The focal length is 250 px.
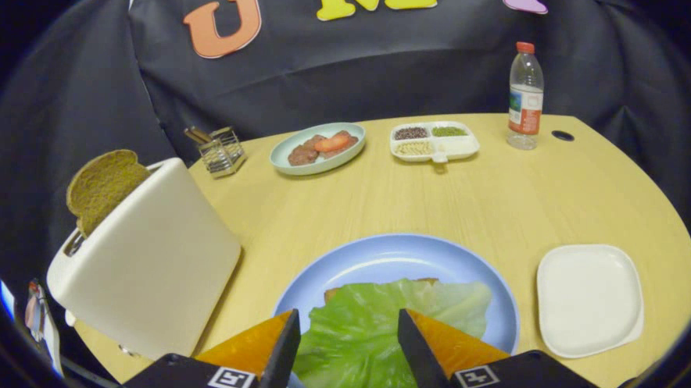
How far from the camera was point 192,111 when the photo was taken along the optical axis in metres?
0.793

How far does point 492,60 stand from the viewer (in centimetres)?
55.0

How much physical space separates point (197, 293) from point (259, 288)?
0.235 feet

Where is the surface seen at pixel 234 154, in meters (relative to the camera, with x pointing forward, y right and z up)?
(0.559, -0.268, 0.112)

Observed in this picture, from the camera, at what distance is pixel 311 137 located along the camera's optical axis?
59.3cm

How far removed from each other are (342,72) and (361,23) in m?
0.193

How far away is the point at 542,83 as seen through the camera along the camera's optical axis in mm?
283

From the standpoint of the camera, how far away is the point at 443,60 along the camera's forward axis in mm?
592

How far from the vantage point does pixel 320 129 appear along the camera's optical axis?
0.597 m

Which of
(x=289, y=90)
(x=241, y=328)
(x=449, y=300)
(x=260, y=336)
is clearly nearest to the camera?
(x=260, y=336)

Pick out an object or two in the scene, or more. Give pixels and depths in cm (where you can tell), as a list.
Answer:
- small wire rack (220, 151)
- blue plate (387, 254): 24.4 cm
- water bottle (524, 98)
- cream toaster (149, 269): 15.8 cm
- white square tray (587, 300)
- leafy greens (371, 332)

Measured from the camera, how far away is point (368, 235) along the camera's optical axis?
289 millimetres

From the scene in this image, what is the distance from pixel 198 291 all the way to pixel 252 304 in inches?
2.37

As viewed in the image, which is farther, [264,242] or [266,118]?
[266,118]

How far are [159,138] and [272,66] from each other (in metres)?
0.574

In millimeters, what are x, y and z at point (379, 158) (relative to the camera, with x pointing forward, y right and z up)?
(460, 62, 77)

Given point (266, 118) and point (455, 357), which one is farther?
point (266, 118)

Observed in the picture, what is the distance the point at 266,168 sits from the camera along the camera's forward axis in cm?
53.5
